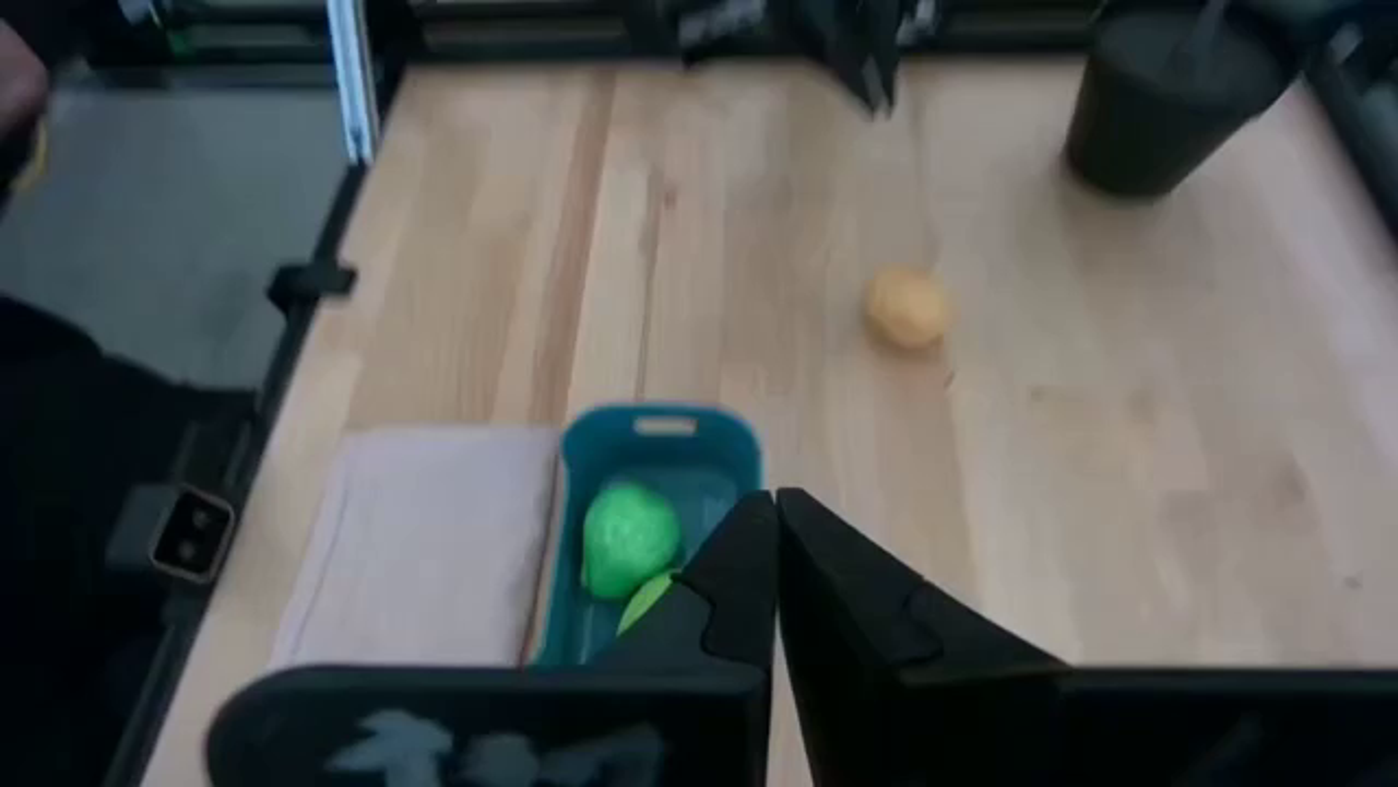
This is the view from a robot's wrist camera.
**For a two-finger grasp, how wide is the green pear-shaped fruit at (634, 523)? (in cm)**
4.6

**The green pear-shaped fruit at (634, 523) is how far from the camera? (in cm)**
34.2

**dist the green pear-shaped fruit at (634, 523) to the small teal-blue rectangular plastic container at (682, 449)? (in cm)**
5.7

